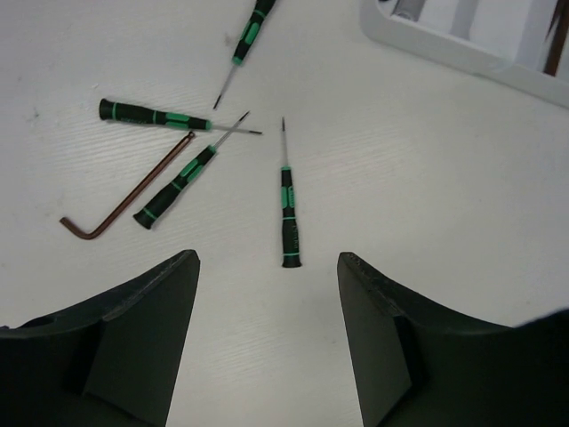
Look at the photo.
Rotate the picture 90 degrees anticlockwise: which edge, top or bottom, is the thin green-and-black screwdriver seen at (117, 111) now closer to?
bottom

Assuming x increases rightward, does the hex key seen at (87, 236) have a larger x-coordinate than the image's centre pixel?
no

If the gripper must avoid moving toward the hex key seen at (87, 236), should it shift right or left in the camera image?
right

